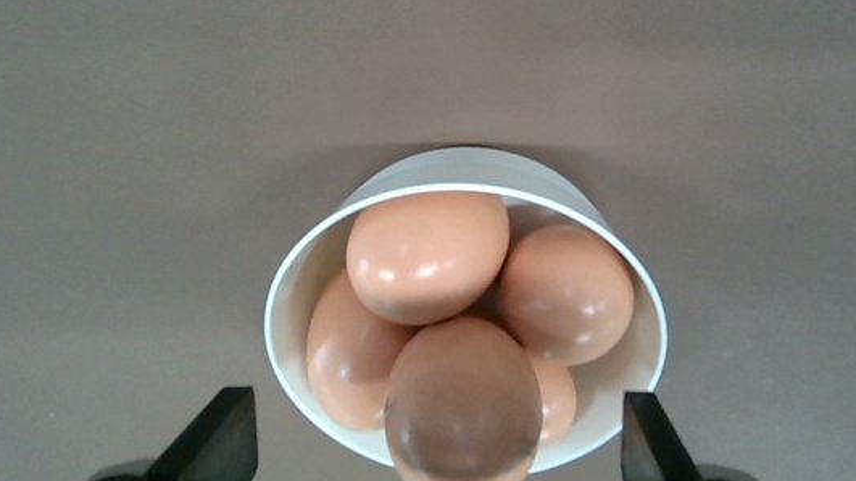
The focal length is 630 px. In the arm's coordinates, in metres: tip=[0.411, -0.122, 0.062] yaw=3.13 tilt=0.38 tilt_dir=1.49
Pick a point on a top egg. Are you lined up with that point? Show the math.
Top egg: pixel (463, 409)
Going straight down, the gripper lands at: (444, 404)
Error right in the picture ≈ 0.006 m
Error up in the picture ≈ 0.008 m
Picture right, in the arm's axes = (cos(yaw), sin(yaw)) = (cos(3.13), sin(3.13)) = (-1.000, 0.012)
Picture up, in the arm's axes = (-sin(yaw), cos(yaw)) = (-0.012, -1.000)
Move = error right · picture right + error up · picture up = 0.006 · (-1.000, 0.012) + 0.008 · (-0.012, -1.000) = (-0.006, -0.008) m
Target = tip + move = (0.411, -0.122) + (-0.006, -0.008) = (0.405, -0.130) m
Length of the move = √((-0.006)² + (-0.008)²) = 0.010 m
Lined up (within 0.02 m)? 0.010 < 0.02, so yes
